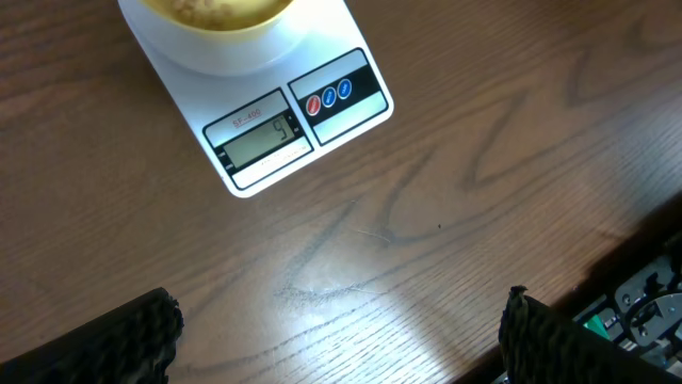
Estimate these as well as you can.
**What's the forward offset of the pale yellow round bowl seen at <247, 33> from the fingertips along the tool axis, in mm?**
159 millimeters.

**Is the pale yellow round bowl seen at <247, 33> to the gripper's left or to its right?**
Left.

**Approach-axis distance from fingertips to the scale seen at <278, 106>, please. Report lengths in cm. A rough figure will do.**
20 centimeters.

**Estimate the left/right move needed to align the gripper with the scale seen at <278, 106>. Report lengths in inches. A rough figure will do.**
Left: 2 inches.

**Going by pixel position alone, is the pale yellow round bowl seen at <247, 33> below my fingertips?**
No.

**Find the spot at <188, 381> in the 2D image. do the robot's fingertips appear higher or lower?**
Higher.

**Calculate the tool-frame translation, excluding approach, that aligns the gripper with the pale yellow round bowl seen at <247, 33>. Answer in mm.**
Left: 58 millimeters / up: 67 millimeters.

